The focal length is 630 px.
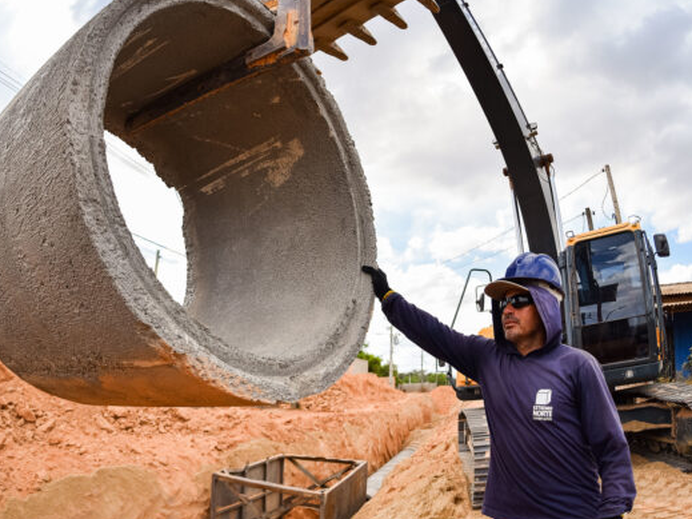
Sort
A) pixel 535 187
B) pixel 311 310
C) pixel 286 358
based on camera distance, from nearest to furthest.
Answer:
pixel 286 358 < pixel 311 310 < pixel 535 187

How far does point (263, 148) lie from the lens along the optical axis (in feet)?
10.3

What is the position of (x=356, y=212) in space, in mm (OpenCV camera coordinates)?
(46, -216, 2920)

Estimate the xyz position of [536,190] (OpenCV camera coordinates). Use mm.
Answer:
(2160, -789, 7303)

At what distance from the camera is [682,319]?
63.6 ft

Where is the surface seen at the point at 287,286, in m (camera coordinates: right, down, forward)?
(-0.28, 0.13, 3.02)

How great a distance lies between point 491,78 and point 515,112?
1.67ft

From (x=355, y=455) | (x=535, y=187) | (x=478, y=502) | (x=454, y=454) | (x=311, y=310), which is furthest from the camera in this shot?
(x=355, y=455)

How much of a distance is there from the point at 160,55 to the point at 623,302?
616cm

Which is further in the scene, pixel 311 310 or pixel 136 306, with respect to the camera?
pixel 311 310

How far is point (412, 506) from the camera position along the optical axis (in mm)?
7727

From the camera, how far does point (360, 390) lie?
78.6 ft

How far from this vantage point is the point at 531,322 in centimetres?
252

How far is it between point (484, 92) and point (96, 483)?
25.3 feet

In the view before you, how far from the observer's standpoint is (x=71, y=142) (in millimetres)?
1708

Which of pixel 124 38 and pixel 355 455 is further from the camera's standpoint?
pixel 355 455

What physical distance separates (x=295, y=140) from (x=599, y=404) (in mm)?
1753

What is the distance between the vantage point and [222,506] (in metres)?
10.2

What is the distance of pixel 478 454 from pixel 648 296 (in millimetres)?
2614

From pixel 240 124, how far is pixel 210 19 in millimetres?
764

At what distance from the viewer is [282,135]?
3.07 m

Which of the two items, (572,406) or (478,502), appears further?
(478,502)

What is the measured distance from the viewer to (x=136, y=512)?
31.3 feet
